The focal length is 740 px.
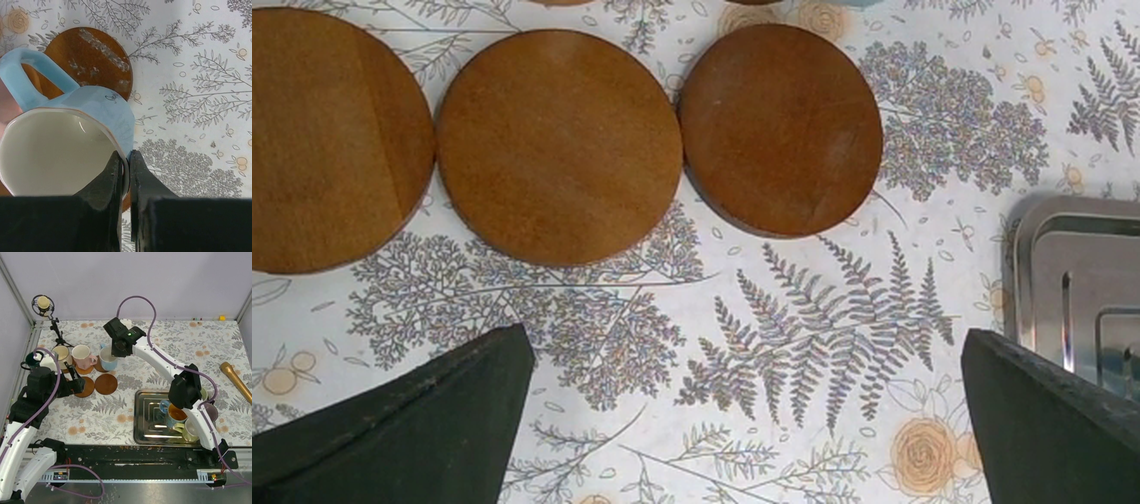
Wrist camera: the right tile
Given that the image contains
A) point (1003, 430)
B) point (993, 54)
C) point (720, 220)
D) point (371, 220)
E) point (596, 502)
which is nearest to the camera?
point (1003, 430)

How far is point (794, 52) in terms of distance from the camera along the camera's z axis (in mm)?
377

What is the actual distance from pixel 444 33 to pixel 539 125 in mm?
61

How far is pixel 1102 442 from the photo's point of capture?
8.7 cm

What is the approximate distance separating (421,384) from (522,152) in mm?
234

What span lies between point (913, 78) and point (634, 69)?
16.0cm

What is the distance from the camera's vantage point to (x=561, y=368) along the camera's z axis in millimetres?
340

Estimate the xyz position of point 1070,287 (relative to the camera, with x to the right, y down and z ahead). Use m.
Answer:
(0.219, 0.021, 0.417)

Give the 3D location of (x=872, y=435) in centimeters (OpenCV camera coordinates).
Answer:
(9.1, 9.4, 37.6)

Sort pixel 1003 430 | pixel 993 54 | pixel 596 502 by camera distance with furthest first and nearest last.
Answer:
1. pixel 993 54
2. pixel 596 502
3. pixel 1003 430

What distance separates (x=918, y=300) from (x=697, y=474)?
0.485 feet

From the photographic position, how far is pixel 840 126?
0.38 metres

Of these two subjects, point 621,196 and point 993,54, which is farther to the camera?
point 993,54

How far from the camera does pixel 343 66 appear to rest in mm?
320

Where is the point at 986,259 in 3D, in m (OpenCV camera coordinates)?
(0.163, 0.004, 0.406)

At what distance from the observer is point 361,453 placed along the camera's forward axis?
9.0cm

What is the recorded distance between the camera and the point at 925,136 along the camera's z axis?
404 mm

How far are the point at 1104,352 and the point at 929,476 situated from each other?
13.8 cm

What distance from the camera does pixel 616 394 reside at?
34.5cm

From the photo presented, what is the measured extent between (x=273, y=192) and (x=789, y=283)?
22.9 centimetres

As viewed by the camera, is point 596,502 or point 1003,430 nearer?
point 1003,430

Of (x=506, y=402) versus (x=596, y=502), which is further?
(x=596, y=502)

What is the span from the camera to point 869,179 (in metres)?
0.38
